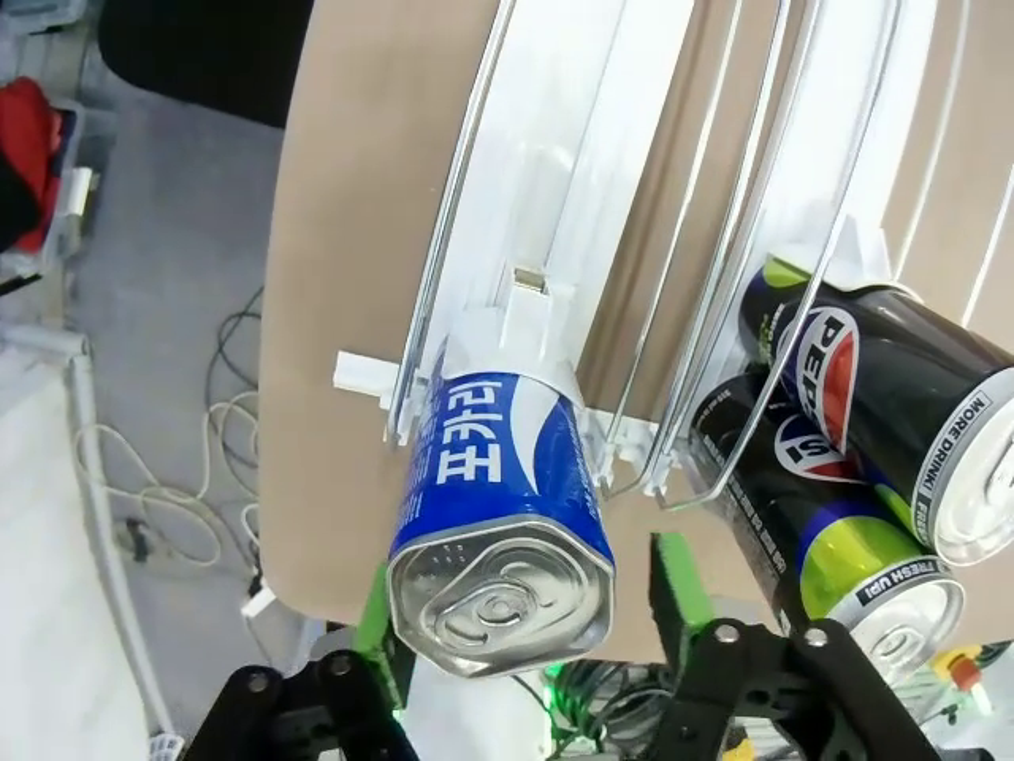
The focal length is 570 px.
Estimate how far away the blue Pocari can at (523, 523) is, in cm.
12.4
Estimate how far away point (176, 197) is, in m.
1.024
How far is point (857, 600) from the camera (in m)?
0.129
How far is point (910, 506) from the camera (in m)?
0.121
